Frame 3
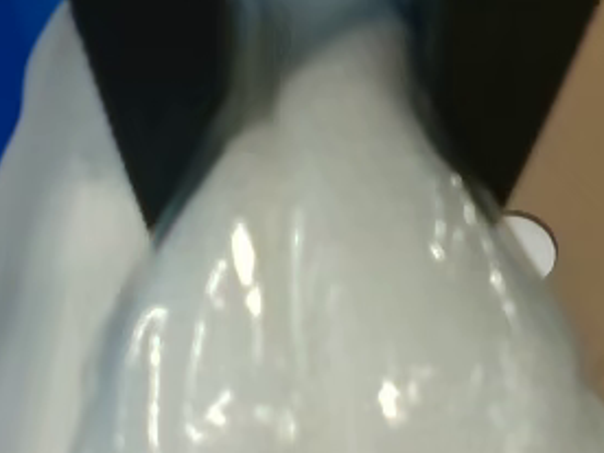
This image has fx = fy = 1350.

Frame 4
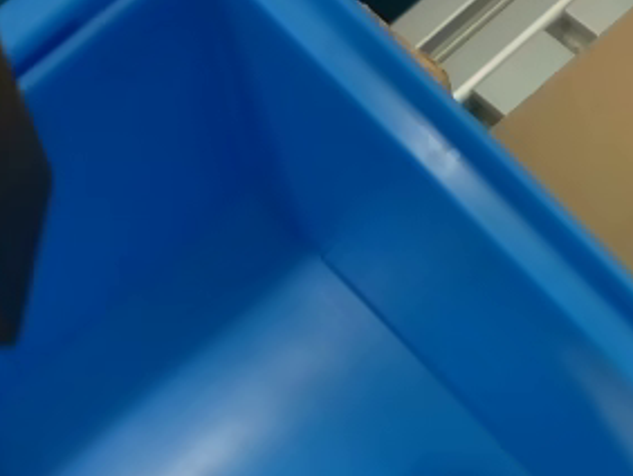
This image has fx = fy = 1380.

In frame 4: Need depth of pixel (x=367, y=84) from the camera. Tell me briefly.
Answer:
Depth: 10.1 inches.
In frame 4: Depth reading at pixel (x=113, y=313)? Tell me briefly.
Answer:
14.4 inches, roughly.
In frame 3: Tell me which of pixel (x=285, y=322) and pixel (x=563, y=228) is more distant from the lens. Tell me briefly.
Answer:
That would be pixel (x=563, y=228).
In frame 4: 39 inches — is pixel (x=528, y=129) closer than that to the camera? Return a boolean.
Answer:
true
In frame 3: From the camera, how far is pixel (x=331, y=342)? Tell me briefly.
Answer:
I'd say 4.3 inches.
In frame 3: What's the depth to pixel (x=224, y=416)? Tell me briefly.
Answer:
That's 4.3 inches.
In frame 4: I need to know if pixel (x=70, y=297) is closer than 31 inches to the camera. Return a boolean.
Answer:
true
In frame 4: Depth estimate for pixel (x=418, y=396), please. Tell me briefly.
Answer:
Somewhere near 14.0 inches.
